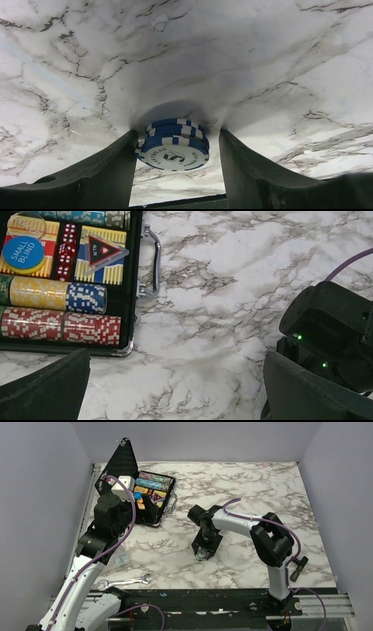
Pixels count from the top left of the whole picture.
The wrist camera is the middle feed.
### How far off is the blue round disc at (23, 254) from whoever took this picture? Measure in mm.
401 millimetres

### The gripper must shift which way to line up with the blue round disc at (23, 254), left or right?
left

